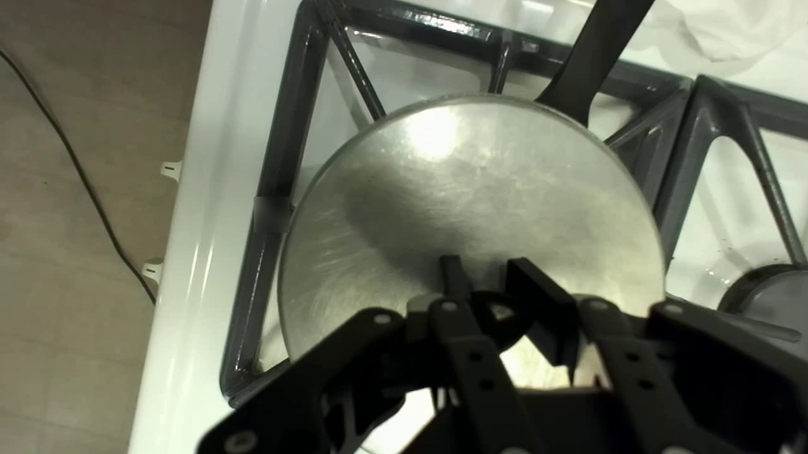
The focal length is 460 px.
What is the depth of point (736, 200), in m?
0.294
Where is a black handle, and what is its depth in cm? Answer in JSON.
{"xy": [588, 55], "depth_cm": 19.7}
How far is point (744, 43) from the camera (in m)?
0.249
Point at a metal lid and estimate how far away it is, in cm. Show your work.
Pixel: (478, 178)
Endpoints: (286, 238), (640, 194)
Size in the image = √((640 − 286)² + (238 − 194)²) = 357 px
True size ≈ 13.1 cm
Depth = focal length × true size / size in the image = 460 × 13.1 / 357 = 16.9 cm
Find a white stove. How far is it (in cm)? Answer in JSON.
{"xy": [730, 243], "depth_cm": 29.7}
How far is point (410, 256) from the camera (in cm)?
16.9
